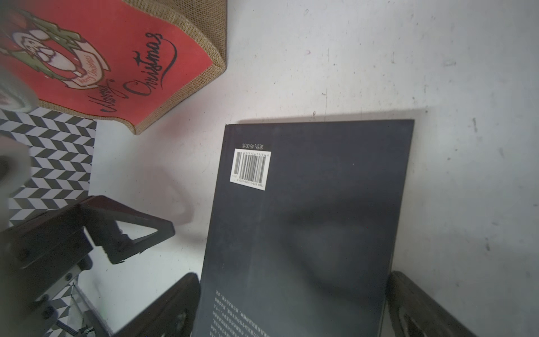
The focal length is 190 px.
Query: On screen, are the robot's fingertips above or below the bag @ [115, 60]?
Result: below
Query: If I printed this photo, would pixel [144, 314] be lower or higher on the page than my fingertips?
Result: lower
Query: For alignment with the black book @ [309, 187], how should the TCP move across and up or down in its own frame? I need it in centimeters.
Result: 1.8 cm to the right, 3.1 cm up
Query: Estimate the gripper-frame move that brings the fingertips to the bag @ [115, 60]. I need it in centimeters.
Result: 16.2 cm to the left, 9.8 cm up, 14.8 cm forward
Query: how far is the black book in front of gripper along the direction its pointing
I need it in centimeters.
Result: approximately 3.4 cm
